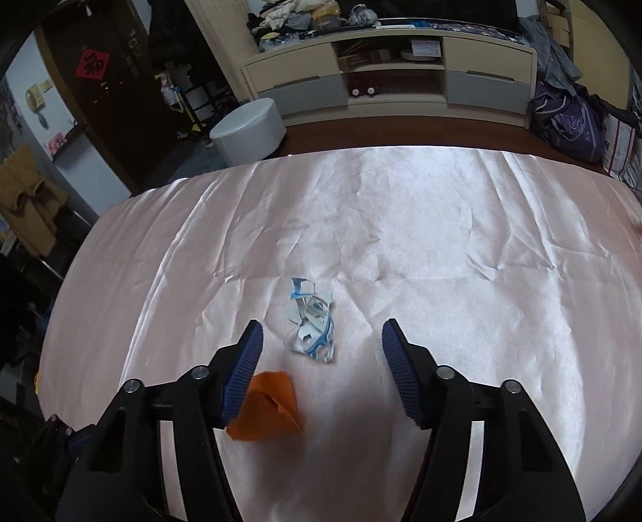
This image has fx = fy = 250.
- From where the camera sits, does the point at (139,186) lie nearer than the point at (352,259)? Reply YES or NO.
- NO
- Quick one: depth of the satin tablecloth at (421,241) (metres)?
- ~0.166 m
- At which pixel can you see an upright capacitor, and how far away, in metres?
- no upright capacitor in this image
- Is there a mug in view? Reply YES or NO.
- NO
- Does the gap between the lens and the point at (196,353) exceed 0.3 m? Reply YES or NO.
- NO
